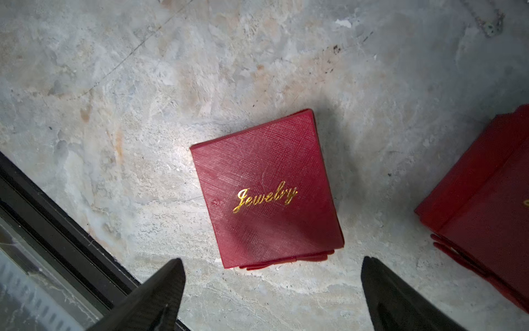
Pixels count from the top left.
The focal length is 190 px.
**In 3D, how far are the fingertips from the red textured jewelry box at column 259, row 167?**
About 5.5 centimeters

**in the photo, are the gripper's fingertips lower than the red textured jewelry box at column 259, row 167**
Yes

